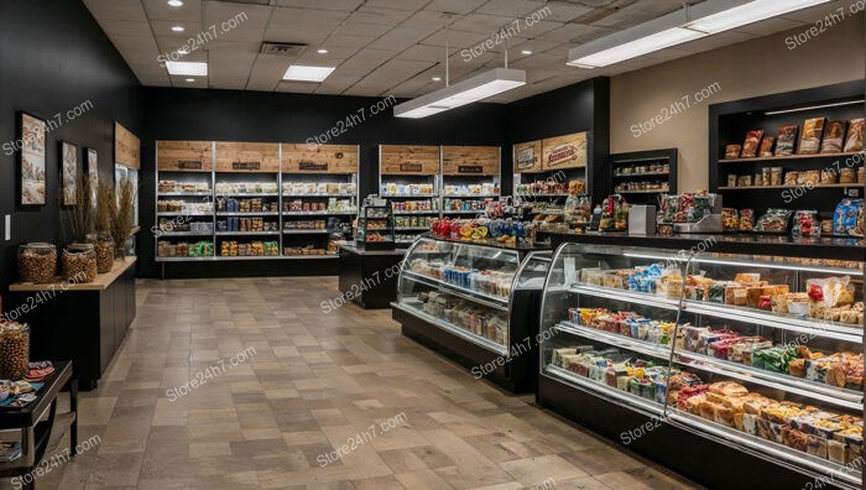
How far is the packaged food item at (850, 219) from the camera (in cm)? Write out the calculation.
Opposite edges: (848, 198), (848, 235)
True size ≈ 21.4 cm
Apparent size = 235 − 198 = 37 px
Focal length ≈ 710 px
Depth = focal length × true size / apparent size = 710 × 21.4 / 37 = 410.6 cm
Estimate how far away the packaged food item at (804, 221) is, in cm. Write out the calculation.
Opposite edges: (791, 229), (821, 229)
True size ≈ 18.7 cm
Apparent size = 821 − 791 = 30 px
Depth = focal length × true size / apparent size = 710 × 18.7 / 30 = 442.6 cm
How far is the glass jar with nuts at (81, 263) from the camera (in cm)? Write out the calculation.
Opposite edges: (78, 243), (78, 283)
True size ≈ 30.7 cm
Apparent size = 283 − 243 = 40 px
Depth = focal length × true size / apparent size = 710 × 30.7 / 40 = 544.9 cm
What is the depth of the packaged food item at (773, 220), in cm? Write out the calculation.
Opposite edges: (757, 219), (790, 221)
True size ≈ 34.6 cm
Apparent size = √((790 − 757)² + (221 − 219)²) = 33 px
Depth = focal length × true size / apparent size = 710 × 34.6 / 33 = 744.4 cm
